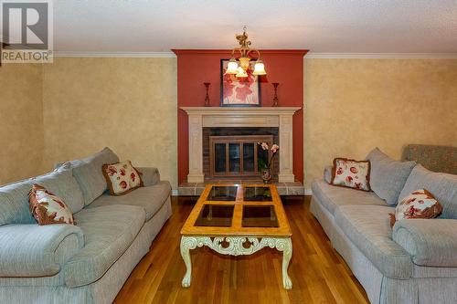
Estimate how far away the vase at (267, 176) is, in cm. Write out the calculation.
Opposite edges: (266, 168), (266, 183)
Actual size: about 23.4 cm
Size in the image = 183 - 168 = 15 px
Focal length: about 330 px
Depth = focal length * actual size / size in the image = 330 * 23.4 / 15 = 514.8 cm
